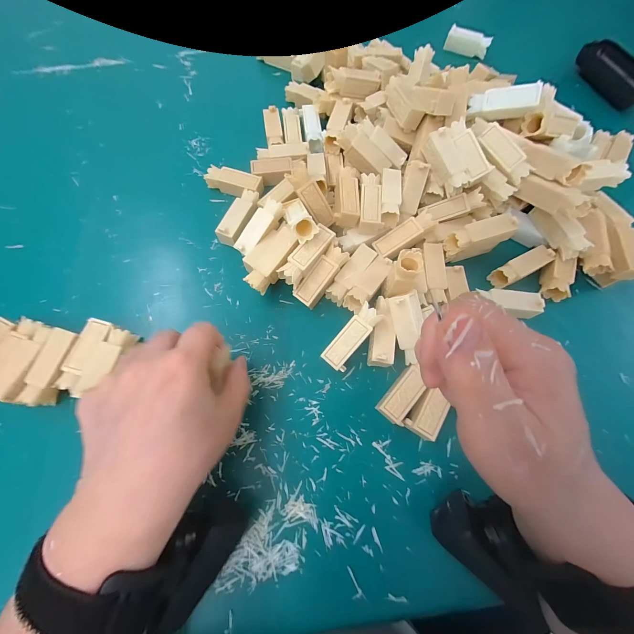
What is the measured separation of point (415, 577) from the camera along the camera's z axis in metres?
0.196

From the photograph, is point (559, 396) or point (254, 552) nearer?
point (559, 396)

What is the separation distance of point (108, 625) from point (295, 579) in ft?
0.395

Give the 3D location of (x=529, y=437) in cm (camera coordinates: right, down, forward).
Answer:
(8.0, 4.5, 10.2)

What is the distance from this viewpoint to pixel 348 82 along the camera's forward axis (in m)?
0.306

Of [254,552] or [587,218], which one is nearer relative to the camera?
[254,552]

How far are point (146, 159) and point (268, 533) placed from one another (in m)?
0.408

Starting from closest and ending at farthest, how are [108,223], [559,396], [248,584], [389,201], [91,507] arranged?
1. [559,396]
2. [91,507]
3. [248,584]
4. [389,201]
5. [108,223]

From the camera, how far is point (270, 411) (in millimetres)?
234

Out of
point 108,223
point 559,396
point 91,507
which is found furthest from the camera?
point 108,223

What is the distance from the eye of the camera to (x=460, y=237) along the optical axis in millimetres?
254

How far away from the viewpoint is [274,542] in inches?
7.95

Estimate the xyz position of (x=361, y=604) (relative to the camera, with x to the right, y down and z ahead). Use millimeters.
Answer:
(31, 202, 190)

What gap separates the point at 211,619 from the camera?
0.185m

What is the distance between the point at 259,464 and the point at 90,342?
0.575 feet

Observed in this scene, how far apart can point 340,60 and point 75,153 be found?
33.3 centimetres

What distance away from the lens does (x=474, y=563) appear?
6.95 inches

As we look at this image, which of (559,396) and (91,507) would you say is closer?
(559,396)

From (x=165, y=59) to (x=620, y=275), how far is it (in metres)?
0.613

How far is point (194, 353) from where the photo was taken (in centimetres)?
16.6

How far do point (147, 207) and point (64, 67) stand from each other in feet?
0.949

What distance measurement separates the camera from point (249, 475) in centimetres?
21.8

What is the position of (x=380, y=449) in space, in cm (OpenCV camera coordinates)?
(5.3, 11.0, 22.7)
